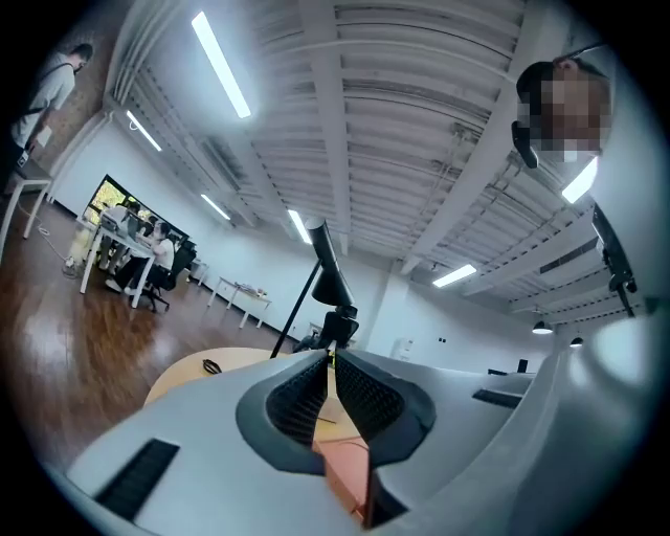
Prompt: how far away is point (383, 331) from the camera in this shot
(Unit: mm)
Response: It's 3666mm away.

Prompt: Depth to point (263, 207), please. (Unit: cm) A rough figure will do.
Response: It's roughly 422cm from the lens.

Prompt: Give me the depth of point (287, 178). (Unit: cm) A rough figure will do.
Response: Looks like 285cm.

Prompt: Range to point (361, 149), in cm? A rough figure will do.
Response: That's 182cm.

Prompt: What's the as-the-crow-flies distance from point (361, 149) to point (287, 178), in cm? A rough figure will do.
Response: My estimate is 168cm.

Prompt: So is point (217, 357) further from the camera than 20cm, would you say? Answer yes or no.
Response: yes

